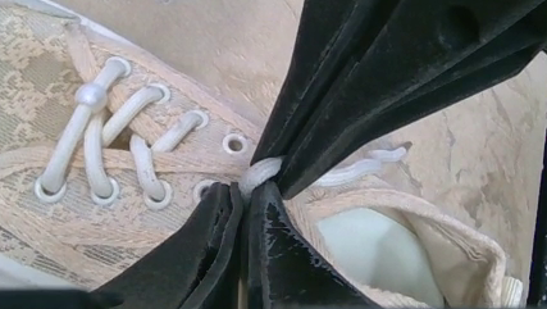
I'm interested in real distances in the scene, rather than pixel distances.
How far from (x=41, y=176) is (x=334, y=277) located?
0.109 m

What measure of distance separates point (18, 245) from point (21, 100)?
0.164 feet

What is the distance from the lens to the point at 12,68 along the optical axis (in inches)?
7.04

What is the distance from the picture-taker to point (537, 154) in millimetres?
349

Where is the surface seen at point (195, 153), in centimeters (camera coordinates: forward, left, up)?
(17.5, 2.5, 0.1)

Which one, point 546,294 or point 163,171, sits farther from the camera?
point 546,294

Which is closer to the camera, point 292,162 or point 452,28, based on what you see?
point 452,28

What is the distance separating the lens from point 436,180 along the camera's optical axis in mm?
302

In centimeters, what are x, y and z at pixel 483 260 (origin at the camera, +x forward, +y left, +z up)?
(19.1, -7.2, -3.6)

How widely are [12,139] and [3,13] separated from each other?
40 millimetres

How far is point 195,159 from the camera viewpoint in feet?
0.562

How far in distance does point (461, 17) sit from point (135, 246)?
11.4cm

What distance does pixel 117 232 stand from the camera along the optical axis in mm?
164

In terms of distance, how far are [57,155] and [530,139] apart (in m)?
0.297

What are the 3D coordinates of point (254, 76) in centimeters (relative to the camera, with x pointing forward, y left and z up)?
(27.0, 0.9, 3.9)

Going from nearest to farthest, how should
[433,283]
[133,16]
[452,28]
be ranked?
1. [452,28]
2. [433,283]
3. [133,16]

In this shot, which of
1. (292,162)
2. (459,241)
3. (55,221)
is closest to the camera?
(292,162)

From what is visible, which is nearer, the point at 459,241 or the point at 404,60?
the point at 404,60

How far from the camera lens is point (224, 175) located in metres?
0.172

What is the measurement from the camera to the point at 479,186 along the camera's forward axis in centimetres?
31.6

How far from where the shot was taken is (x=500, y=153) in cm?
33.4

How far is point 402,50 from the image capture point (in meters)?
0.103

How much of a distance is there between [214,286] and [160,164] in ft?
0.296
